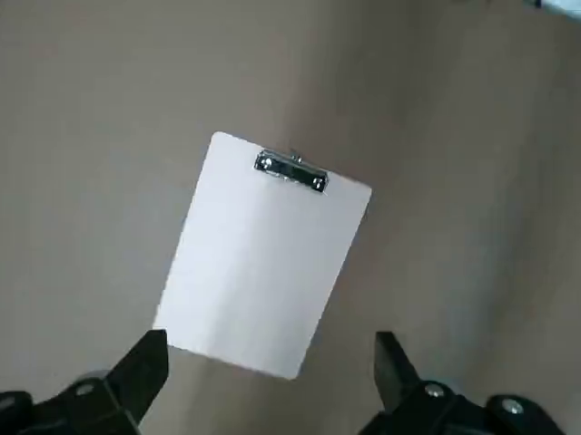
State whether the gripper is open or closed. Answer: It is open
In the actual world, the paper seen at (260, 264) is how far from the spot at pixel (116, 312), in inches? Answer: 8.3 inches
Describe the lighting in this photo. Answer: The lighting is dim and uneven, with soft shadows across the surface.
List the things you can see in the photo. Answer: White clipboard with metal clip, black gripper fingers, plain surface
I want to know how far the paper seen at (260, 264) is from the camera. Answer in inches. Answer: 19.2 inches
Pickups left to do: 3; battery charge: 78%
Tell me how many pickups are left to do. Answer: There are 3 pickups left to do.
How much is the distance from the spot at pixel (115, 347) to the spot at pixel (540, 377), in inches? Answer: 25.8 inches
Let me know the depth of the spot at pixel (44, 399). Answer in inches. Answer: 19.9 inches
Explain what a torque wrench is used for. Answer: A torque wrench is used to tighten bolts or nuts to a set torque.
